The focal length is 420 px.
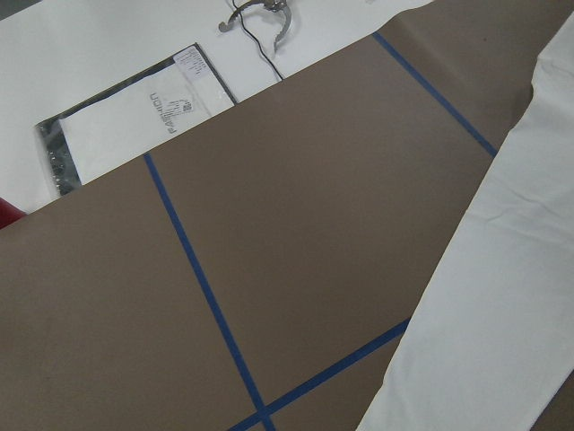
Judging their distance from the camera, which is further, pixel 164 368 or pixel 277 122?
pixel 277 122

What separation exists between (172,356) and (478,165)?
0.44 meters

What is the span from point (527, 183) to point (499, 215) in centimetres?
5.9

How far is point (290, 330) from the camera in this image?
479 millimetres

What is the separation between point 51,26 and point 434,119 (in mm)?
890

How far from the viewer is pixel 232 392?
458 mm

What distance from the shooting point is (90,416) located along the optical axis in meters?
0.47

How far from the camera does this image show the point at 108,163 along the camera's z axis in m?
0.75

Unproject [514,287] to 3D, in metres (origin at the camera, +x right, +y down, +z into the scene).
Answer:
(0.252, 0.078, 0.462)

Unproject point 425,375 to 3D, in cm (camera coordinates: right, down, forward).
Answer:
(14.5, 16.6, 43.8)

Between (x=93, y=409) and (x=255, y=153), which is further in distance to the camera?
(x=255, y=153)

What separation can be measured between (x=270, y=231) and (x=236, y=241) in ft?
0.15

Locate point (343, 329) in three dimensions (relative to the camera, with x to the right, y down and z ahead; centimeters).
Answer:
(6.4, 12.5, 47.1)

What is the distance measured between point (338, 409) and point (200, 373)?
15.8 centimetres

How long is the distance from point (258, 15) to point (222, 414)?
0.76 metres

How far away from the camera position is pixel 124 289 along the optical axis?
1.741 feet

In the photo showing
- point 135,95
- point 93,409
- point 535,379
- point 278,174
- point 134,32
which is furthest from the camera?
point 134,32

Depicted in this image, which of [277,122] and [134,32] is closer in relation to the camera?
[277,122]

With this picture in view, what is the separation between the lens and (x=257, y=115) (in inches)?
24.51

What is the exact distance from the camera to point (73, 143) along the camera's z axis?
78.7 centimetres

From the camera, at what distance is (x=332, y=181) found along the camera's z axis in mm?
556

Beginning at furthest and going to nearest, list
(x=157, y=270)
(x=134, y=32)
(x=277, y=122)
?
(x=134, y=32) > (x=277, y=122) > (x=157, y=270)

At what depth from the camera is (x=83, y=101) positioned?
0.83m
